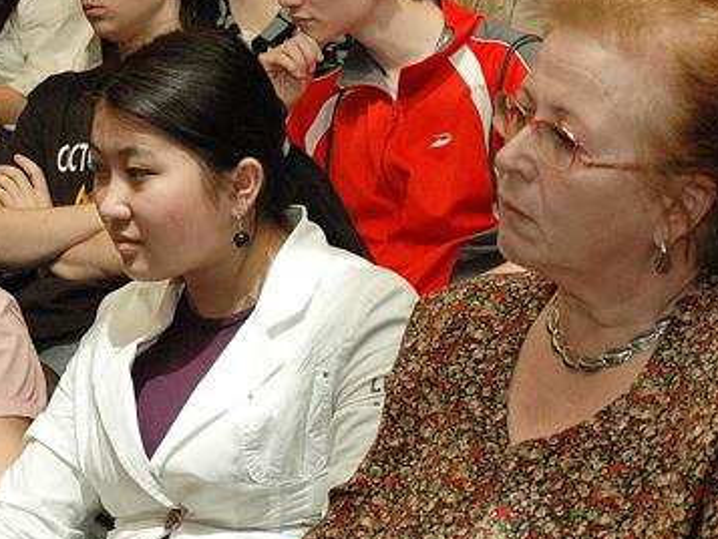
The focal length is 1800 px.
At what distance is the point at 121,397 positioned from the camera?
6.95 feet

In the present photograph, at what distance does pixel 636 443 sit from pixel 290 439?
655 millimetres

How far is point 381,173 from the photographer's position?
10.2 feet

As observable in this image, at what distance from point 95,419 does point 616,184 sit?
0.84 metres

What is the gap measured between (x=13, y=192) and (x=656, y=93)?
1948 millimetres

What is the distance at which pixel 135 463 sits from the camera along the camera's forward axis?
2087 mm

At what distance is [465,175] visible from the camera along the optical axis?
3014mm

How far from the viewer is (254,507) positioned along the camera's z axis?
6.79 feet

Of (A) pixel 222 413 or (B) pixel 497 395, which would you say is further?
(A) pixel 222 413

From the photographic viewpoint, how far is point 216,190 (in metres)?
2.15

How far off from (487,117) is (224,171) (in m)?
0.97

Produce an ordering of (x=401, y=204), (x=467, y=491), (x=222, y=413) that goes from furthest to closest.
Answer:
(x=401, y=204) → (x=222, y=413) → (x=467, y=491)

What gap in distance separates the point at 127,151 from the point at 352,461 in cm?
46

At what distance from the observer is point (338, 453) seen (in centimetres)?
205

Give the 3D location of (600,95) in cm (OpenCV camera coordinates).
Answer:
(21, -15, 155)

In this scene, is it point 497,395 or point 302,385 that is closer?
point 497,395

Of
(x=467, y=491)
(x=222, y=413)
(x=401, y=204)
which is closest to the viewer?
(x=467, y=491)

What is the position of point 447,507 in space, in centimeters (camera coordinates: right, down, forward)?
(8, 21, 156)

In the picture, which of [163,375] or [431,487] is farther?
[163,375]

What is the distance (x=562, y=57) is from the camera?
1581 mm

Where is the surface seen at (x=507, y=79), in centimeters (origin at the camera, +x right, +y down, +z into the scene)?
(25, -32, 301)

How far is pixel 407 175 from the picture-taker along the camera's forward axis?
3.07 metres

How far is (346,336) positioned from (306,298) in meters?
0.07
